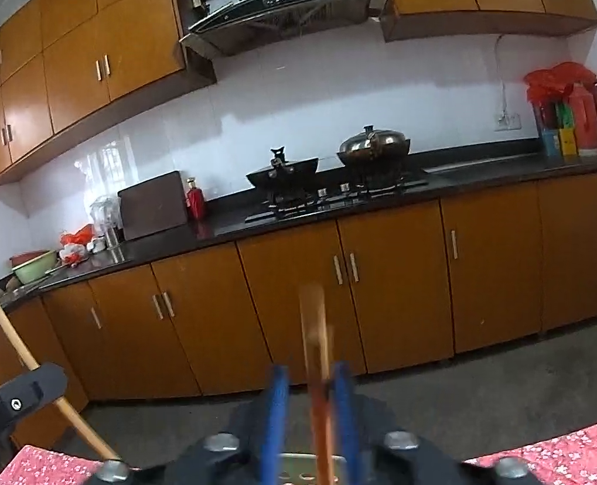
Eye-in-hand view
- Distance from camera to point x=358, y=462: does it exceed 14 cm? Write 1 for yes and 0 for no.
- 0
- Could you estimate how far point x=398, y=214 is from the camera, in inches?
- 48.5 in
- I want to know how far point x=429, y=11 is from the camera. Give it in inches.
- 47.5 in
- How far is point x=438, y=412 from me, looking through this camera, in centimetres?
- 114.3 cm
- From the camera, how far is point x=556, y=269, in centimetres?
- 120.3 cm
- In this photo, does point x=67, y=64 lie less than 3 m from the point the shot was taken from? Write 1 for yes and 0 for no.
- 1
